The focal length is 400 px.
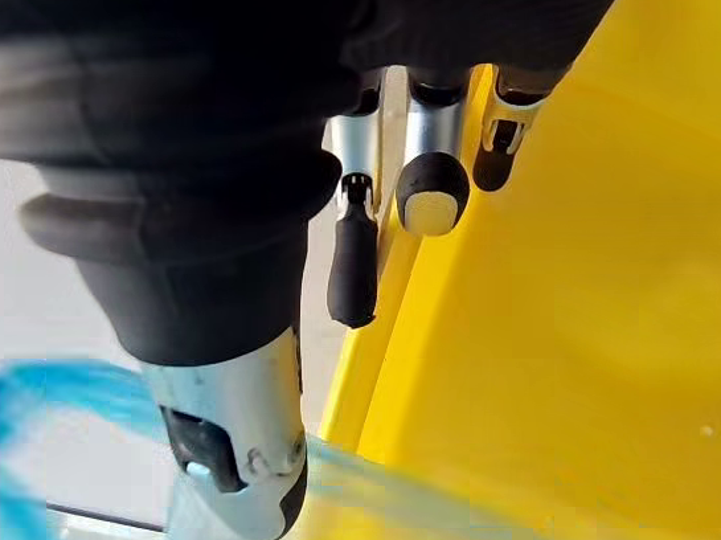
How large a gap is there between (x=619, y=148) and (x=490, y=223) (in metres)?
0.06

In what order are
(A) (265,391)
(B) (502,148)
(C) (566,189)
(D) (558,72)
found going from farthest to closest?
(C) (566,189) → (B) (502,148) → (D) (558,72) → (A) (265,391)

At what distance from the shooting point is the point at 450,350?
179 millimetres

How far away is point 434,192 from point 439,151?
0.054 feet

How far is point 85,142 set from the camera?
42 mm

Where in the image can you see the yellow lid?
(595, 268)

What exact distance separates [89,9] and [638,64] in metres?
0.19

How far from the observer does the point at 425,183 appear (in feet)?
0.34

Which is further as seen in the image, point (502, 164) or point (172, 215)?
point (502, 164)

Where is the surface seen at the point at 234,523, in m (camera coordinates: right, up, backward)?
(-0.023, -0.046, -0.075)

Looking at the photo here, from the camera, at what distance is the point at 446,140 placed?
11.2 cm

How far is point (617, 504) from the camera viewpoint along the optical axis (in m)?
0.19

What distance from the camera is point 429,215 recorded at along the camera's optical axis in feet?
0.36

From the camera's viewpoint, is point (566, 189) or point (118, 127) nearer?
point (118, 127)

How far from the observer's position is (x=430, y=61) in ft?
0.21

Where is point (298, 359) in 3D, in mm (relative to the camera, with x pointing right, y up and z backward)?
(-11, -16, -71)

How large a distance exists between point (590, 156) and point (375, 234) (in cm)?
11.7

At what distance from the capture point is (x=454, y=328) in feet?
0.58
